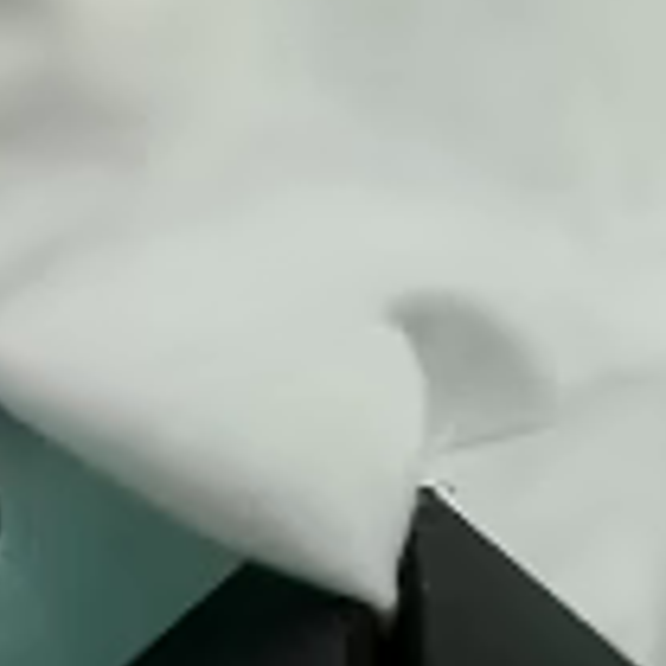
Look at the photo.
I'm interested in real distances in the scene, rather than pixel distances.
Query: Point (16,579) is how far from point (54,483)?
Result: Approximately 1.2 cm.
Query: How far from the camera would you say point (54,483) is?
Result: Approximately 17.6 cm.
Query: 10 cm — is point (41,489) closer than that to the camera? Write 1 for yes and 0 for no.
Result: 0
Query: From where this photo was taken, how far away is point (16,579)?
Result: Approximately 17.8 cm.
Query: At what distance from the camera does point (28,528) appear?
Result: Approximately 17.7 cm.
